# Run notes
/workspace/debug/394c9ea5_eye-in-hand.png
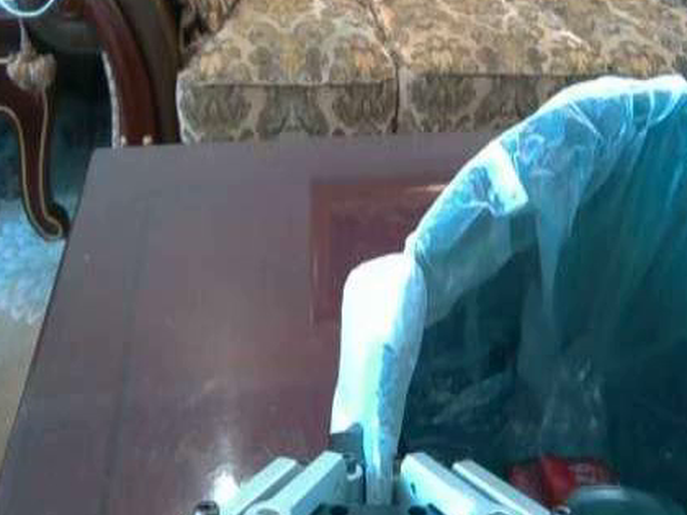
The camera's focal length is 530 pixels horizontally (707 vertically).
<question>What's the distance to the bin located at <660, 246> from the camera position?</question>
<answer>Its depth is about 28.9 centimetres.</answer>
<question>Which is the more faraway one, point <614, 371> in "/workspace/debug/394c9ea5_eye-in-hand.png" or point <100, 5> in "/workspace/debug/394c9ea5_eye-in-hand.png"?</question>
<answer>The farther one is point <100, 5> in "/workspace/debug/394c9ea5_eye-in-hand.png".</answer>
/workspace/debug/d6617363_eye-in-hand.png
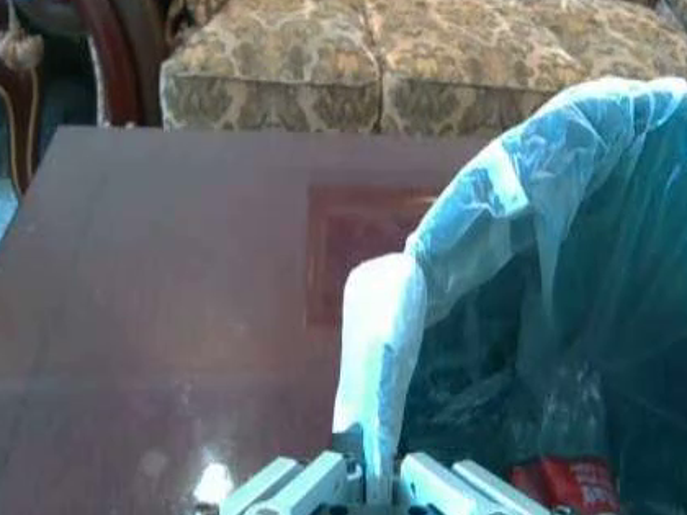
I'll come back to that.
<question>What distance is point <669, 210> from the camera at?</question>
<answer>It's 27.5 centimetres away.</answer>
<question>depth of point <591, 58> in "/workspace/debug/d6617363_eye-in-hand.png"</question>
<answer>Around 141.7 centimetres.</answer>
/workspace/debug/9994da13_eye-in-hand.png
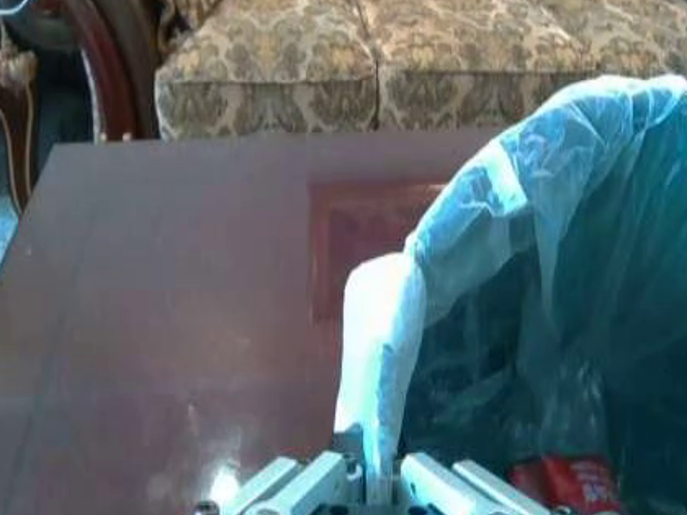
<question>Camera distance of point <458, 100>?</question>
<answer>It's roughly 127.2 centimetres from the lens.</answer>
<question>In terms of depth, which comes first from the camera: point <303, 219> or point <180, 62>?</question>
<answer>Point <303, 219>, I think.</answer>
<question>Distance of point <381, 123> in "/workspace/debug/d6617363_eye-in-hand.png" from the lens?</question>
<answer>It's roughly 128.6 centimetres from the lens.</answer>
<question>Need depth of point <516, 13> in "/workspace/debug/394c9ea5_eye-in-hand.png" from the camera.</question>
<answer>Point <516, 13> in "/workspace/debug/394c9ea5_eye-in-hand.png" sits about 146.0 centimetres away.</answer>
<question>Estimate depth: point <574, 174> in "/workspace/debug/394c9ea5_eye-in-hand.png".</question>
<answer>Somewhere near 25.7 centimetres.</answer>
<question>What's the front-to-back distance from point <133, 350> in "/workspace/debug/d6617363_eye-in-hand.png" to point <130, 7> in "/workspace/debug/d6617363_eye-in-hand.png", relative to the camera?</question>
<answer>Around 59.9 centimetres, I think.</answer>
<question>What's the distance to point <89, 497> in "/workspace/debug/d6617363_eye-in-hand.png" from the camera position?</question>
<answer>Close to 45.1 centimetres.</answer>
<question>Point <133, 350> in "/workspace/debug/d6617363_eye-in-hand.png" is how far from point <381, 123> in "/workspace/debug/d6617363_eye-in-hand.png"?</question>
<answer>I'd say 84.1 centimetres.</answer>
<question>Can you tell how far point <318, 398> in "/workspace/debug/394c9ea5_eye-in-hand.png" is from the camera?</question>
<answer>Roughly 55.6 centimetres from the viewpoint.</answer>
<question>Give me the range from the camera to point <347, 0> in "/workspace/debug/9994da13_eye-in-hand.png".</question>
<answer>The depth is 148.0 centimetres.</answer>
